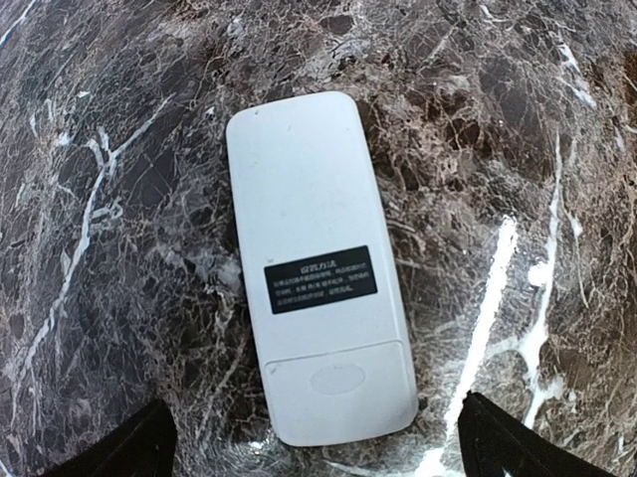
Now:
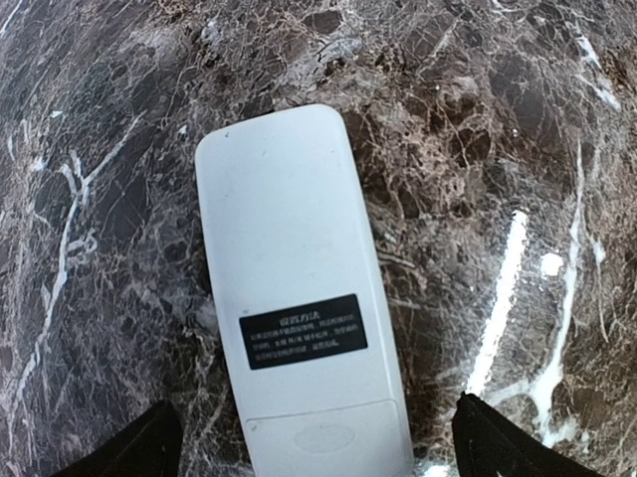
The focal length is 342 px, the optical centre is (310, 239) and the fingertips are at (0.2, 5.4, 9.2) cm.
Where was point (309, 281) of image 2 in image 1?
[326, 235]
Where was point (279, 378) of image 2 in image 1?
[298, 321]
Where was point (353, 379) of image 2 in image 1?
[365, 321]
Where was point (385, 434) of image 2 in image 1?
[393, 375]
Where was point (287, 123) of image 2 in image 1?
[308, 105]
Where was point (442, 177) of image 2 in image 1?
[438, 157]
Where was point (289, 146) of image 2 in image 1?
[310, 123]
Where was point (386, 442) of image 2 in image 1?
[394, 383]
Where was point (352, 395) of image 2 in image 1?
[364, 336]
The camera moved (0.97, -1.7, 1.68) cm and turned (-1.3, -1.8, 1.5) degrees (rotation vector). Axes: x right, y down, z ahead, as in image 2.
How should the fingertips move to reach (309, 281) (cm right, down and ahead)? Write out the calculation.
In image 1: (326, 235)
Lens distortion: small
Corrected for the turn = (326, 235) rotated by (1.3, 1.8, -1.5) degrees = (337, 227)
Disparity in y = 227 - 281 = -54 px
Pixels from centre = 227 - 239 = -12 px
Depth = (focal length · move down - pixels from centre · move ahead) / disparity = (342 · (-1.7) - (-12) · 1.68) / (-54) = (-581.4 - (-20.16)) / (-54) = -561.24 / (-54) = 10.4 cm
Right of the camera = (x - centre x) · depth / focal length = (309 - 310) · 10.4 / 342 = 0.0 cm
Down from the camera = (y - centre y) · depth / focal length = (281 - 239) · 10.4 / 342 = 1.3 cm
Offset = (right, down, depth) - fingertips = (0.0, 1.3, 10.4) - (0.2, 5.4, 9.2) = (-0.2, -4.1, 1.2) cm
Is that point where the fingertips would close? no
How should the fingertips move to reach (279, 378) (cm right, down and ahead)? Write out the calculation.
In image 1: (298, 321)
Lens distortion: too large to triangulate
Depth by eye ≈ 9.8 cm
Right of the camera ≈ -0.9 cm
Down from the camera ≈ 4.2 cm
Offset = (right, down, depth) - fingertips = (-0.9, 4.2, 9.8) - (0.2, 5.4, 9.2) = (-1.1, -1.2, 0.6) cm
Is that point where the fingertips would close? maybe
